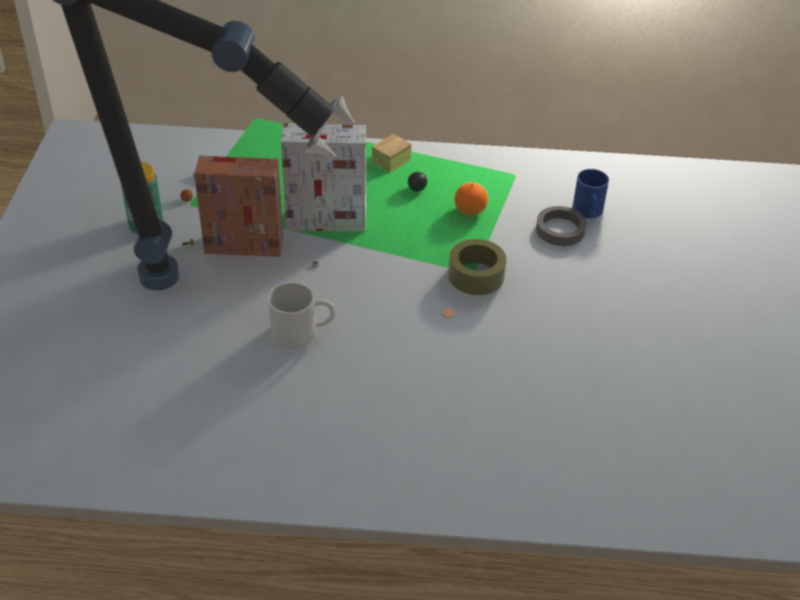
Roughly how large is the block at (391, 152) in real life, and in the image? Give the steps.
Physical size ~ 8.7 cm
Opposite edges: (374, 163), (408, 142)
Apparent size = sqrt((408 - 374)**2 + (163 - 142)**2) = 40 px
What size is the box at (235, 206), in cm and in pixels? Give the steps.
Physical size ~ 15.9 cm
Opposite edges: (198, 206), (281, 206)
Apparent size = 281 - 198 = 83 px
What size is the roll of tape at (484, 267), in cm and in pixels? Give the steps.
Physical size ~ 10.7 cm
Opposite edges: (449, 264), (505, 269)
Apparent size = sqrt((505 - 449)**2 + (269 - 264)**2) = 56 px
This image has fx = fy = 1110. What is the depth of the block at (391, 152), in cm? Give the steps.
Distance from the camera = focal length * physical size / apparent size = 1110 * 8.7 / 40 = 241.4 cm
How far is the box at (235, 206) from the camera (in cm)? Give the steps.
Distance from the camera = focal length * physical size / apparent size = 1110 * 15.9 / 83 = 212.6 cm
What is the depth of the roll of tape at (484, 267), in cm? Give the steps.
Distance from the camera = focal length * physical size / apparent size = 1110 * 10.7 / 56 = 212.1 cm
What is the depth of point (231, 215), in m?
2.140
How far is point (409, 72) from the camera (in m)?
2.764
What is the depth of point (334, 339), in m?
2.047
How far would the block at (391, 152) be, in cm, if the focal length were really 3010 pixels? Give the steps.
Distance from the camera = focal length * physical size / apparent size = 3010 * 8.7 / 40 = 654.7 cm
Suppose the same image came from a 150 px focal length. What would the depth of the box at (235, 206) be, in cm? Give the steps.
Distance from the camera = focal length * physical size / apparent size = 150 * 15.9 / 83 = 28.7 cm
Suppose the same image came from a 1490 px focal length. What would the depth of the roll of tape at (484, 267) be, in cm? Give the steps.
Distance from the camera = focal length * physical size / apparent size = 1490 * 10.7 / 56 = 284.7 cm
